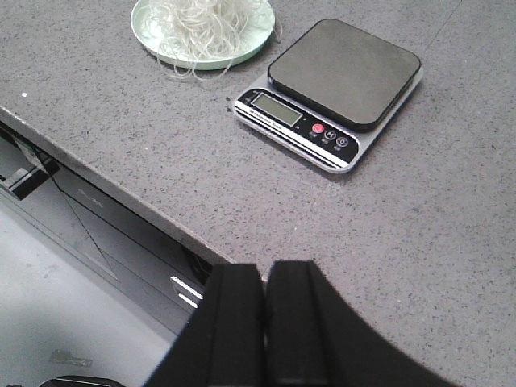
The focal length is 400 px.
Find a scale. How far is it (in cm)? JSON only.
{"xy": [326, 97], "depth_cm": 42.0}
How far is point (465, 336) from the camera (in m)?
0.321
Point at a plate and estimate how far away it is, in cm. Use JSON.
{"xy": [256, 32], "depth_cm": 51.5}
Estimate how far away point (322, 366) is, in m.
0.072
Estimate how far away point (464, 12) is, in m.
0.586
